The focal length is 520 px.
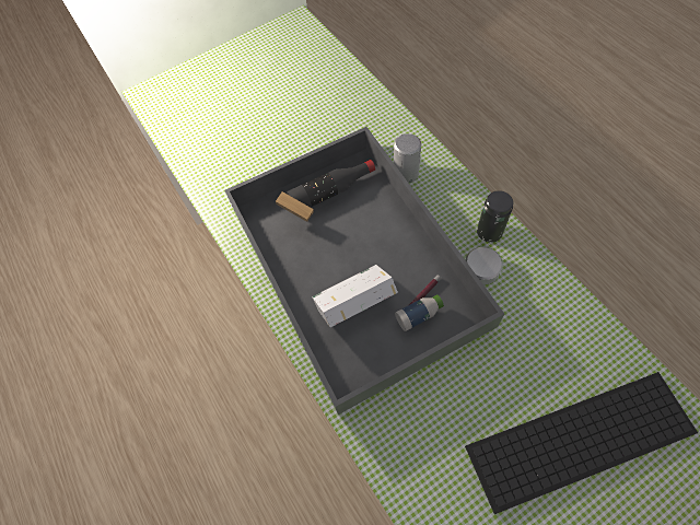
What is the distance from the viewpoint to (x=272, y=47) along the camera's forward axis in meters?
1.63

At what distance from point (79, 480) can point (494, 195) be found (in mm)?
1648

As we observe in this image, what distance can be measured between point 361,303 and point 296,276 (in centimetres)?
20.2

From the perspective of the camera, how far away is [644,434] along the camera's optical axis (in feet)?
3.35

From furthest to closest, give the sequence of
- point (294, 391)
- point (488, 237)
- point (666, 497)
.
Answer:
point (294, 391), point (488, 237), point (666, 497)

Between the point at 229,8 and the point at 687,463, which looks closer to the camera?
the point at 687,463

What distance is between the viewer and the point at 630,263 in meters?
2.03

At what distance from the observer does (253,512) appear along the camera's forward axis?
169.9 cm

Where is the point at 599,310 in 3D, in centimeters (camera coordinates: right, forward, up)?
(55.6, 116.3, -10.6)

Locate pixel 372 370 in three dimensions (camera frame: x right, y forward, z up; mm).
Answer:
(48, 1126, -232)

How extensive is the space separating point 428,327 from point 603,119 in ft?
5.73

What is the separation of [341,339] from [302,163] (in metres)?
0.47

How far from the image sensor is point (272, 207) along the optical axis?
4.400 feet

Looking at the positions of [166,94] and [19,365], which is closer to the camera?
[166,94]

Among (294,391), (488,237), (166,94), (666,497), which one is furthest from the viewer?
(294,391)

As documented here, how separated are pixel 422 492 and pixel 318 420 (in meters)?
0.86

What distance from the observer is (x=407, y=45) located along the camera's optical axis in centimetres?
267.8

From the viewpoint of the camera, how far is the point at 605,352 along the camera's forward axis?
111.7 centimetres

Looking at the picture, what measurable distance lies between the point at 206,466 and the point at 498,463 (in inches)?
44.44

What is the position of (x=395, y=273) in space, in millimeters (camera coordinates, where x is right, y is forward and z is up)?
(107, 1231, -27)

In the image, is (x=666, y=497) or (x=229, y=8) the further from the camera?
(x=229, y=8)

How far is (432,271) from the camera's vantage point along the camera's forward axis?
122.8 cm

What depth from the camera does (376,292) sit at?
112.7cm
